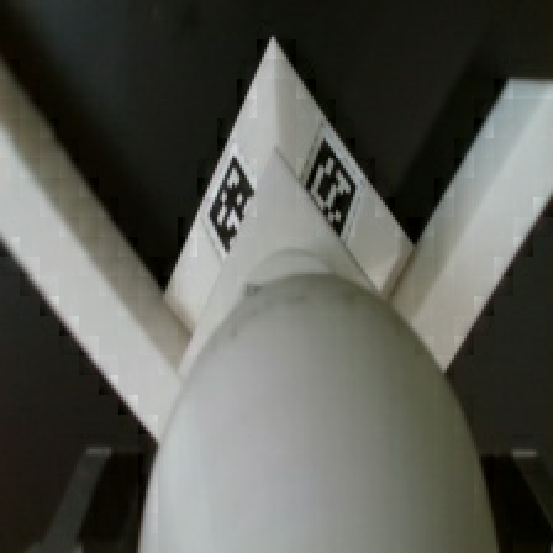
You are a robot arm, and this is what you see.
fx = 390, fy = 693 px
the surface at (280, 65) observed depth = 17 cm
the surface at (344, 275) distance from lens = 13 cm
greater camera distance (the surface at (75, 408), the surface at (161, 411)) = the surface at (75, 408)
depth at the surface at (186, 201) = 19 cm
